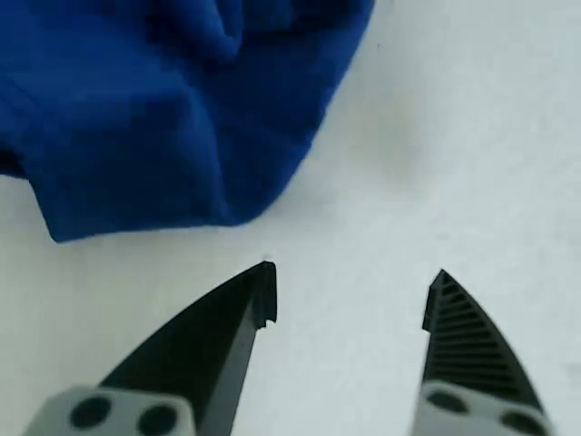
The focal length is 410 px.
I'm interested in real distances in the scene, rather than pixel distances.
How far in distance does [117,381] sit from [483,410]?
0.229ft

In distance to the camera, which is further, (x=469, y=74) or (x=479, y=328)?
(x=469, y=74)

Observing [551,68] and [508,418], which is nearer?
[508,418]

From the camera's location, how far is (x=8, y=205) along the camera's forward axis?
14.9 cm

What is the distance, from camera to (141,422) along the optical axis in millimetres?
70

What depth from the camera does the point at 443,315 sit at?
10.5 cm

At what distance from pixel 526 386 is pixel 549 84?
0.133m

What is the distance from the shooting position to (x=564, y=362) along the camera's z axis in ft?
0.624

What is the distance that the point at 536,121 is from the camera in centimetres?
16.8

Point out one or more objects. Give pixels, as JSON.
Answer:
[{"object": "blue cloth", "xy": [173, 101]}]

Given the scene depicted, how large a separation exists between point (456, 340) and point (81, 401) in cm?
7.8

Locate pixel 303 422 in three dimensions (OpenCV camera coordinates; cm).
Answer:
(0.1, 8.9, 17.9)

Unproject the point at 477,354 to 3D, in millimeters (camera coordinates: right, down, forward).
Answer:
(39, 30, 91)

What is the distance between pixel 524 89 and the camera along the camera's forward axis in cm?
16.5

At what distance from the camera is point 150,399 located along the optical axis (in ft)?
0.243

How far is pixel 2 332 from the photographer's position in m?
0.157

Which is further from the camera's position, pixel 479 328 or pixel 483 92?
pixel 483 92

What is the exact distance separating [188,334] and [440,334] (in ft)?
0.196
